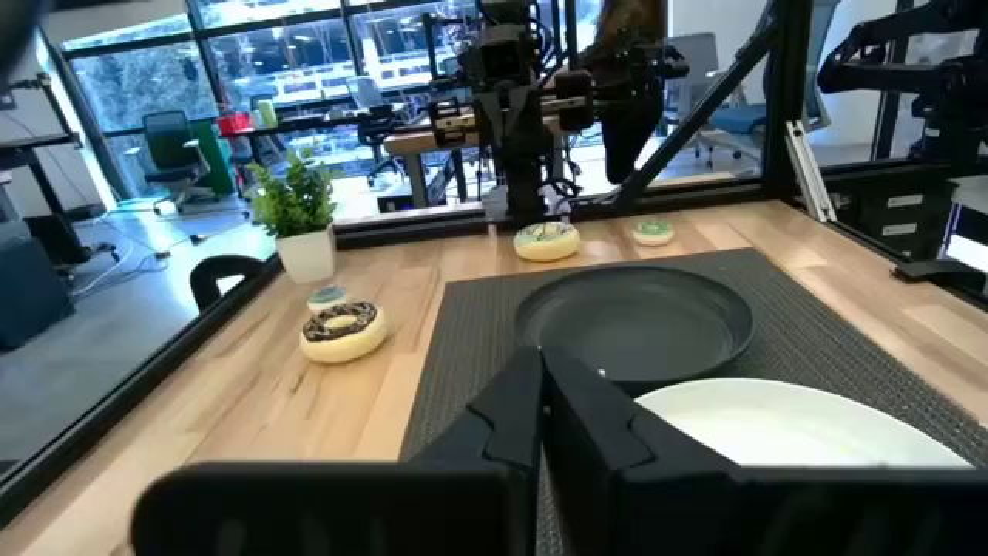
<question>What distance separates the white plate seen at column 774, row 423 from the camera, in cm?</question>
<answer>approx. 30.5 cm</answer>
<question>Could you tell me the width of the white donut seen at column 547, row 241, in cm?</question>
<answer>approx. 8.1 cm</answer>
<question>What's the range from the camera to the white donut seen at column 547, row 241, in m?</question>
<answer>approx. 0.619 m</answer>
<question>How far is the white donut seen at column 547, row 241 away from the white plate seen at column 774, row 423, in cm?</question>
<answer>approx. 36.0 cm</answer>
